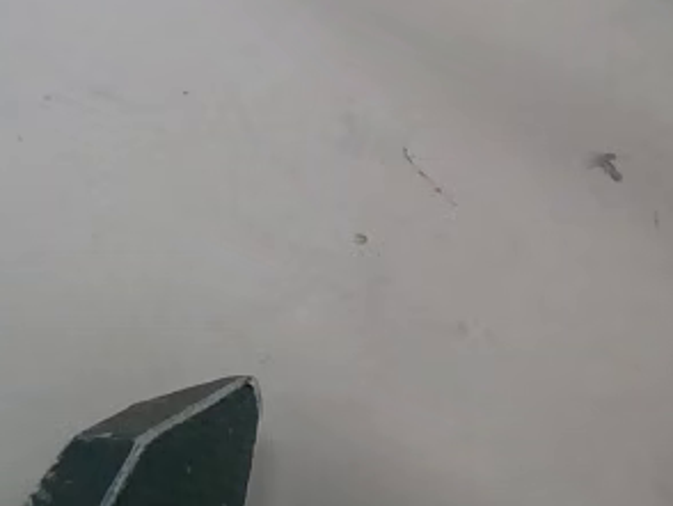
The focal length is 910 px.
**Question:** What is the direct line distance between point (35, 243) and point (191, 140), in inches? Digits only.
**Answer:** 1.3

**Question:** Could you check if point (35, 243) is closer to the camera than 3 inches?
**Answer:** Nope

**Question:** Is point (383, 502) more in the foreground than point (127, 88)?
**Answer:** Yep

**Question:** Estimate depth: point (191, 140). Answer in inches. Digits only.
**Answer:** 6.7

